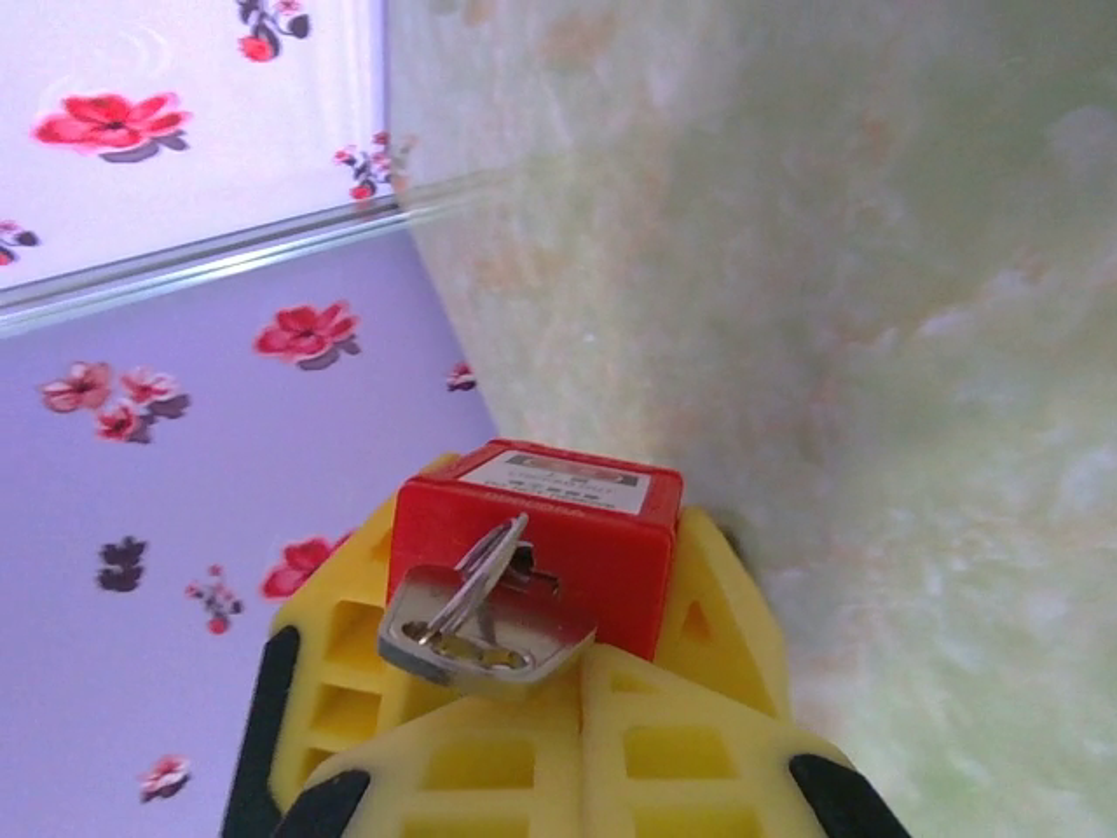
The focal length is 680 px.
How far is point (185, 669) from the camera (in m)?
0.671
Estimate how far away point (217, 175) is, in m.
0.692
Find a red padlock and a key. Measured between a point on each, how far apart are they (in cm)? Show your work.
Red padlock: at (603, 515), depth ~ 8.9 cm
Key: at (482, 627), depth ~ 7.9 cm
Difference across the image ~ 1.9 cm
Depth difference = 8.9 - 7.9 = 1.0 cm
Distance = sqrt(difference across the image**2 + depth difference**2) = sqrt(1.9**2 + 1.0**2) = 2.1 cm
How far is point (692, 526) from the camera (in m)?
0.108
